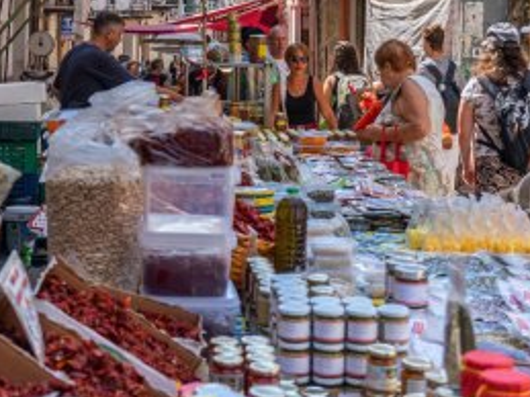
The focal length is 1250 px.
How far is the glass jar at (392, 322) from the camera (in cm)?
312.9
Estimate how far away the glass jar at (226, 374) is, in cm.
288.5
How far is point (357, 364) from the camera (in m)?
3.082
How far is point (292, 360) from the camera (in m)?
3.092
